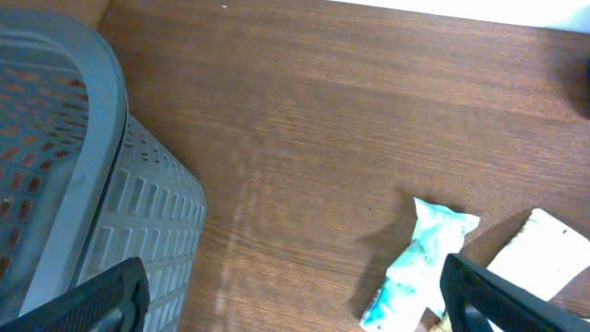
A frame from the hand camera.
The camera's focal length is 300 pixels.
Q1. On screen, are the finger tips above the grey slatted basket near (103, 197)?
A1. No

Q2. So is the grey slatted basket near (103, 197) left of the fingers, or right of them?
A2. Left

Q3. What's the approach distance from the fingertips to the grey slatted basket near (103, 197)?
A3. Around 6.0cm

